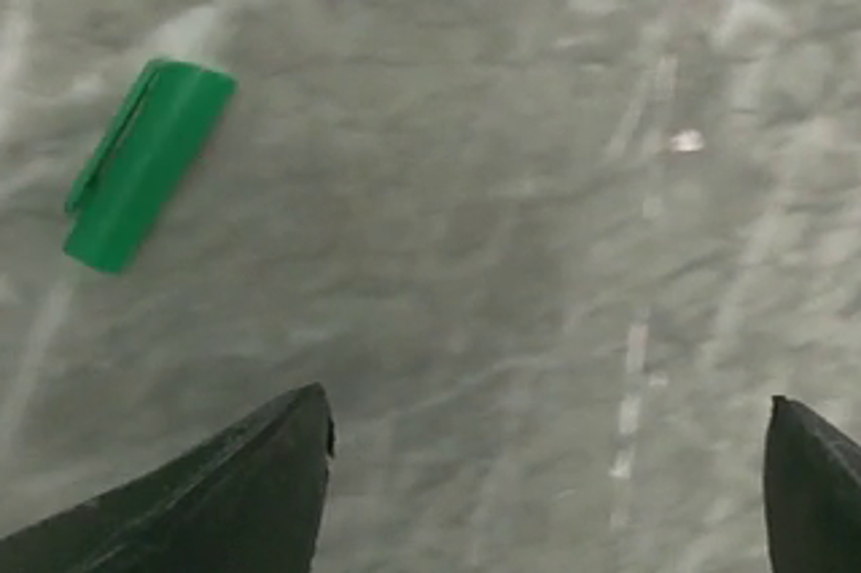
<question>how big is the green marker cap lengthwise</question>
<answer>roughly 0.041 m</answer>
